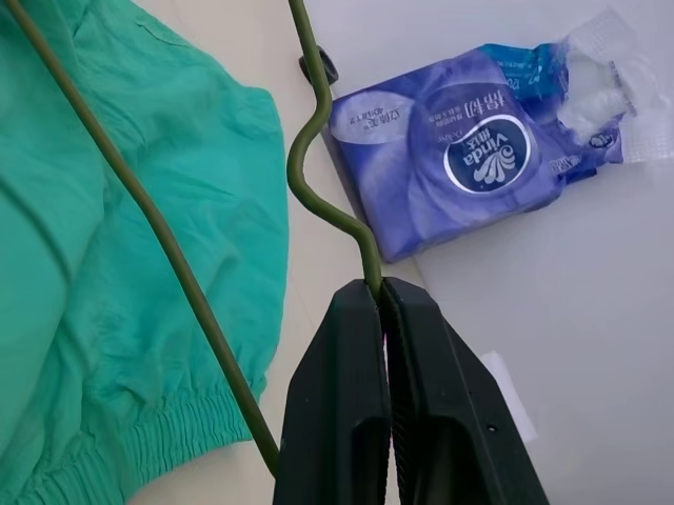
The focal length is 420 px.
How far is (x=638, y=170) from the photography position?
583mm

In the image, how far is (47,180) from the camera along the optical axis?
17.0 centimetres

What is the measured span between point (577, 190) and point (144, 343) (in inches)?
24.88

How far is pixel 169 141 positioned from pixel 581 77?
0.592 meters

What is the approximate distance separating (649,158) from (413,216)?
33.6 cm

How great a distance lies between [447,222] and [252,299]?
33.9 cm

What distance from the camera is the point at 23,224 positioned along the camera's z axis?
15.1 cm

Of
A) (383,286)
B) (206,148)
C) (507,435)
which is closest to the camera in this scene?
(507,435)

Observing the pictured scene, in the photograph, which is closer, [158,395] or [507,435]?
[507,435]

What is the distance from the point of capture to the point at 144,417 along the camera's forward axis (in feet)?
0.562

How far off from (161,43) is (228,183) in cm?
11.8

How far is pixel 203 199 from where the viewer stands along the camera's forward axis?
28.5 cm

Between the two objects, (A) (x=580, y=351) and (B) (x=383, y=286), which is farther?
(A) (x=580, y=351)

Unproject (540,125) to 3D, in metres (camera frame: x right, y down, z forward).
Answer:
(0.301, -0.185, 0.604)

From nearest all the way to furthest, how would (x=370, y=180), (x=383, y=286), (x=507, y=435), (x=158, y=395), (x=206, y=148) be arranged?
(x=507, y=435) < (x=383, y=286) < (x=158, y=395) < (x=206, y=148) < (x=370, y=180)

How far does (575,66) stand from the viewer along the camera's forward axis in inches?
23.50

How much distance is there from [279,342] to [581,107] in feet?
1.865

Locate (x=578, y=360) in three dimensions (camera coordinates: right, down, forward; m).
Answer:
(0.370, 0.161, 0.629)

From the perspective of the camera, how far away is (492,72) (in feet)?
1.901

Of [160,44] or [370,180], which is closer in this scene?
[160,44]

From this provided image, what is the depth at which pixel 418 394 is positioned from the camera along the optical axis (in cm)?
6.4

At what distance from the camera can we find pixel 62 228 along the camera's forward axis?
0.535 ft

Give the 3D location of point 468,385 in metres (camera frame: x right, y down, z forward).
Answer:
(0.021, 0.021, 0.066)
